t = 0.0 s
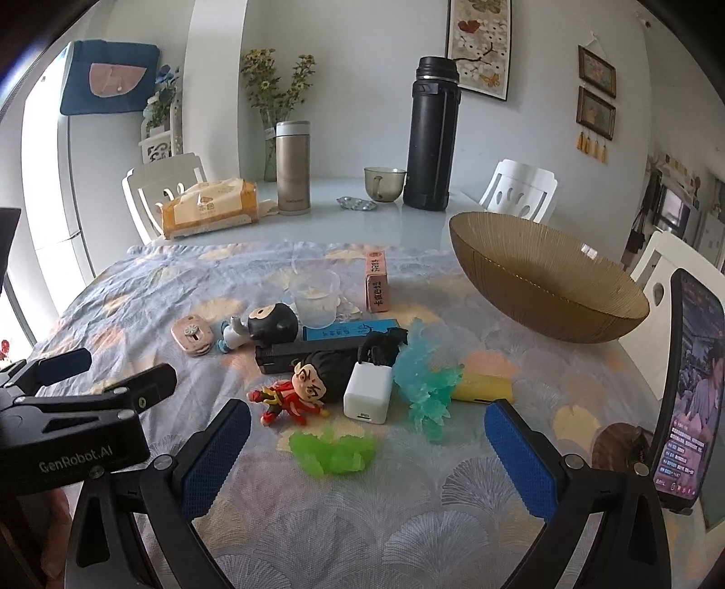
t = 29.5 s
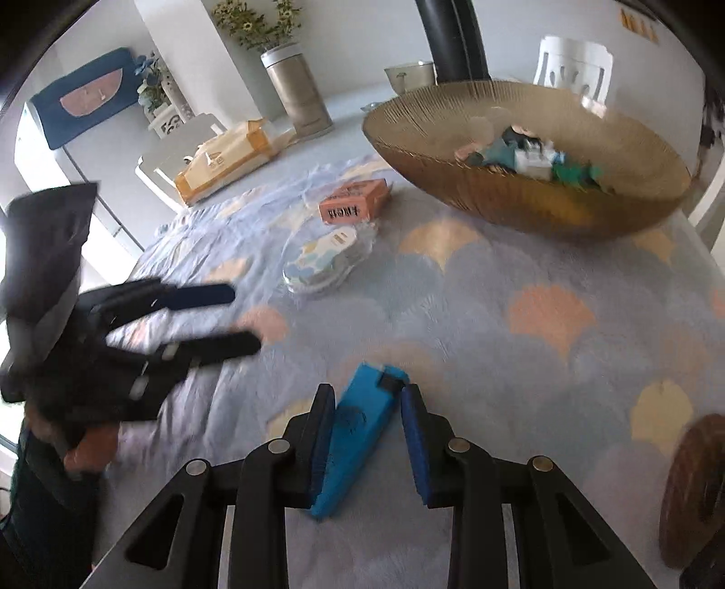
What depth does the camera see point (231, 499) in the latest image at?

2.4 inches

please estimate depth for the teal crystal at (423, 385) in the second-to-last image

6.0 inches

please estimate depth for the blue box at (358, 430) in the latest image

4.5 inches

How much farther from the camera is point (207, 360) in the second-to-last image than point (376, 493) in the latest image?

3.7 inches

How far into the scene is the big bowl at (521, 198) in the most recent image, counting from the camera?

4.0 inches

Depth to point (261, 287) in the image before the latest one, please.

11.7 inches

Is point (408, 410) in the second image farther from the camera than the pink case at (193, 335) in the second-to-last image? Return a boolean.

False

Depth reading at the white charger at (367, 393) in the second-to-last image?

6.3 inches

